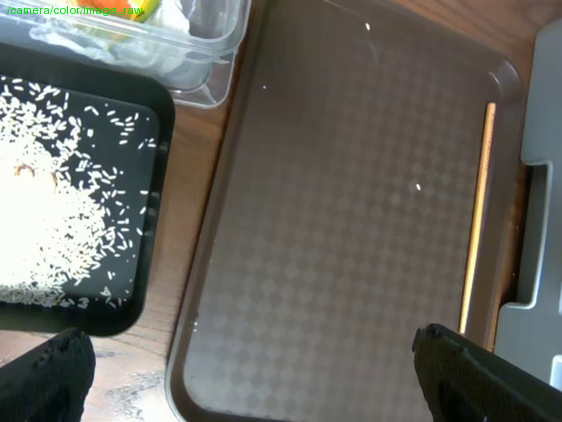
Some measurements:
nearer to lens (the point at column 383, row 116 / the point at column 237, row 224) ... the point at column 237, row 224
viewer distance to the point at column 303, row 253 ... 346 millimetres
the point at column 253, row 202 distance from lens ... 333 millimetres
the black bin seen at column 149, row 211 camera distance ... 303 millimetres
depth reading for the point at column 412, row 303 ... 380 millimetres
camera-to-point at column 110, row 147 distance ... 296 millimetres
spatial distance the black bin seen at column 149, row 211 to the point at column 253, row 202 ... 89 millimetres
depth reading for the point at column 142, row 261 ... 298 millimetres
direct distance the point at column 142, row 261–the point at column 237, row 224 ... 84 millimetres
